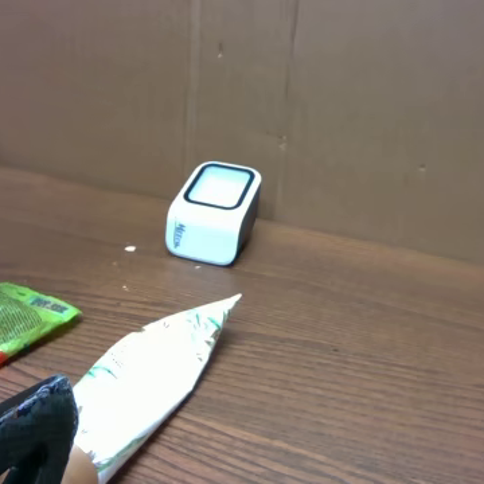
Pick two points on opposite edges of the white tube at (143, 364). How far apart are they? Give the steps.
True size ≈ 6.2 cm
Endpoints: (120, 341), (182, 401)
Apparent size = √((182 − 120)² + (401 − 341)²) = 86 px
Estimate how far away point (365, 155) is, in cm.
60.0
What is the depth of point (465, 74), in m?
0.535
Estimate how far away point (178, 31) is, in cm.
60.2
